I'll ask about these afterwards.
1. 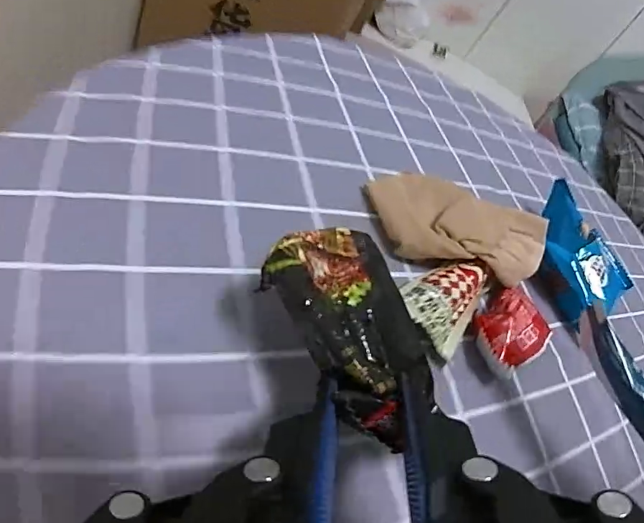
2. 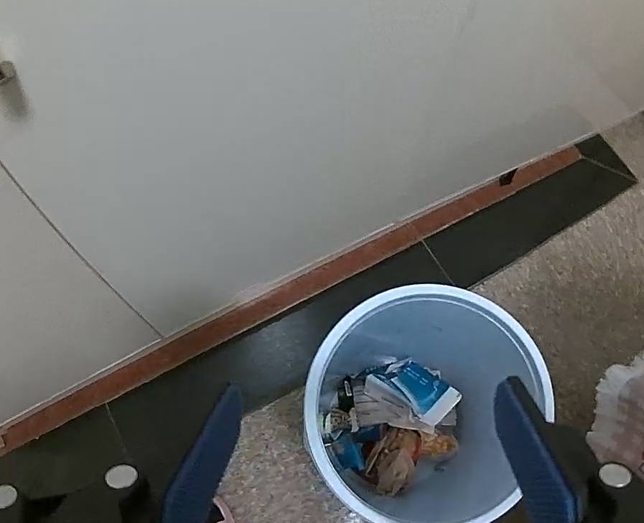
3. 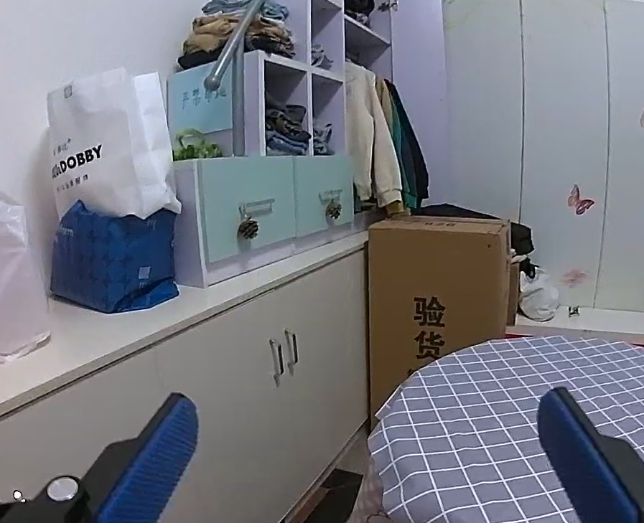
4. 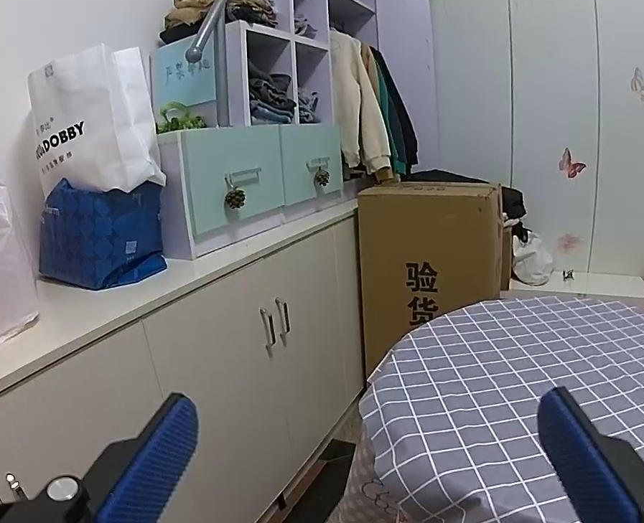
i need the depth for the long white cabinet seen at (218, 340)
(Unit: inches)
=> Around 35.7 inches
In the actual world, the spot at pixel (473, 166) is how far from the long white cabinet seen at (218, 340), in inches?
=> Around 57.1 inches
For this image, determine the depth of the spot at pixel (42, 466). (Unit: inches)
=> Around 20.4 inches
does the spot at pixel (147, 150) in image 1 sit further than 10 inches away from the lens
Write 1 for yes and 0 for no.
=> 0
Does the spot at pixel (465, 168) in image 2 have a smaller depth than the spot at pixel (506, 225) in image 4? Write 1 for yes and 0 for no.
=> 1
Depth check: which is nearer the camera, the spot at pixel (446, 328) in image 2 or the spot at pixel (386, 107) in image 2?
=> The spot at pixel (386, 107) in image 2
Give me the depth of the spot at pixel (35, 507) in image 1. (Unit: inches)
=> Around 3.4 inches
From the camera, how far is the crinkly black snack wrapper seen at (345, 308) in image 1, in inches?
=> Around 4.8 inches
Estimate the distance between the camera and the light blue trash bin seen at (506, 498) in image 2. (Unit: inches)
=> Around 13.3 inches
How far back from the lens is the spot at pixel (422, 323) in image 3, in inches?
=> Around 55.6 inches
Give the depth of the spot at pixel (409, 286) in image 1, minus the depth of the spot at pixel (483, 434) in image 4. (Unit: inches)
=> -9.5 inches
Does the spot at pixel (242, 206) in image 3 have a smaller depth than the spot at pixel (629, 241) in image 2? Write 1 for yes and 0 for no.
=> 0
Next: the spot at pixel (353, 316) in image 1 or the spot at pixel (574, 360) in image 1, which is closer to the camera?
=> The spot at pixel (353, 316) in image 1
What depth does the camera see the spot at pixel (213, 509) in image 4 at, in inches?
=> Around 34.7 inches
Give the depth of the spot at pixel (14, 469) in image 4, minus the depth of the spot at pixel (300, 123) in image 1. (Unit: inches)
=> 9.6 inches
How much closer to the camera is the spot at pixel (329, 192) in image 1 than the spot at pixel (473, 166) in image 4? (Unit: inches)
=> 65.9 inches
